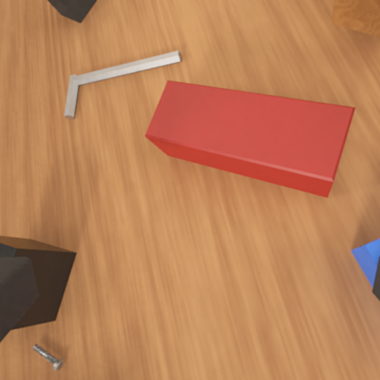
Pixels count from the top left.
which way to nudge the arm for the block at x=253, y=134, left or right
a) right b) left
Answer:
a
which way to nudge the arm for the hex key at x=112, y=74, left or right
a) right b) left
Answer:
b
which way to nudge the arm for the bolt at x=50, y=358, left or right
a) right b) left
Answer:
b
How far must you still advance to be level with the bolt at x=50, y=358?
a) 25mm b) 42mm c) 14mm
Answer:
b
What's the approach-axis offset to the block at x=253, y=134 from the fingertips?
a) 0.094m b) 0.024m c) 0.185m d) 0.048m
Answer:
d
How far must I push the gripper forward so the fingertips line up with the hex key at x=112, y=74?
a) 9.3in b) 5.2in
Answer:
b
